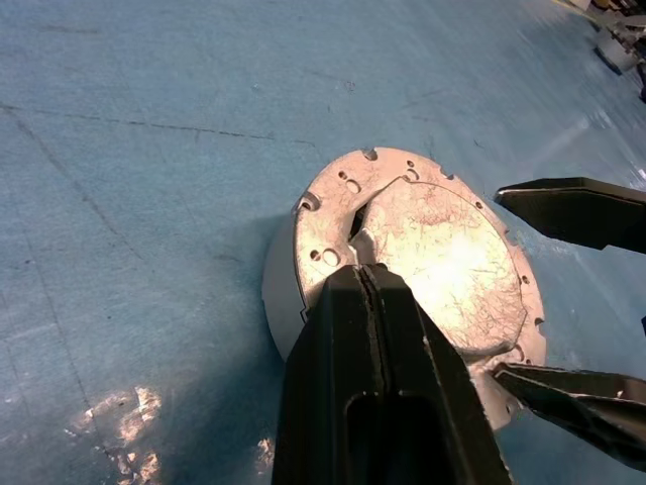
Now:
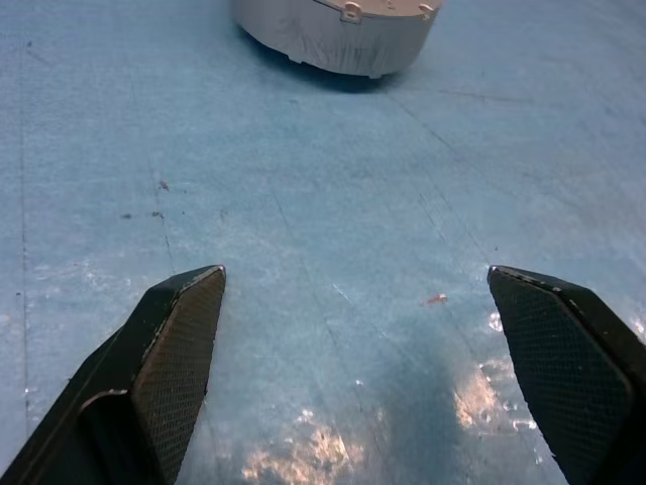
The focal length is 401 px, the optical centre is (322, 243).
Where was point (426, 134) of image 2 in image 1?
[78, 207]
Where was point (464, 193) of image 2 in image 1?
[110, 312]
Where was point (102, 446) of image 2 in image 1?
on the gripper
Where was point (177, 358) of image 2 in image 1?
on the gripper
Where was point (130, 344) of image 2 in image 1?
on the gripper
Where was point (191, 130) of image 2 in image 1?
out of view
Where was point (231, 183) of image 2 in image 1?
out of view
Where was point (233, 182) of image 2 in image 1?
out of view
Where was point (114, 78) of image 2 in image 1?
out of view
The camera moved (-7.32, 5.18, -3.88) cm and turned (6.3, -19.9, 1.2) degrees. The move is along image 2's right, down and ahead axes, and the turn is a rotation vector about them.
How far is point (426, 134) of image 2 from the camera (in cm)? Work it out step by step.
Match in image 1: (78, 207)
Lens distortion: small
With the camera's turn undone = (78, 207) rotated by (-6.3, 19.9, -1.2) degrees = (241, 256)
Parallax in x = 241 - 426 = -185 px
Pixels from centre = 241 - 322 = -81 px
Depth = (focal length × move right - pixels from centre × move ahead) / parallax = (401 × (-7.32) - (-81) × (-3.88)) / (-185) = (-2935.32 - 314.28) / (-185) = -3249.6 / (-185) = 17.6 cm
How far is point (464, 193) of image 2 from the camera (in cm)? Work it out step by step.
Match in image 1: (110, 312)
Lens distortion: small
With the camera's turn undone = (110, 312) rotated by (-6.3, 19.9, -1.2) degrees = (265, 351)
Parallax in x = 265 - 464 = -199 px
Pixels from centre = 265 - 322 = -57 px
Depth = (focal length × move right - pixels from centre × move ahead) / parallax = (401 × (-7.32) - (-57) × (-3.88)) / (-199) = (-2935.32 - 221.16) / (-199) = -3156.48 / (-199) = 15.9 cm
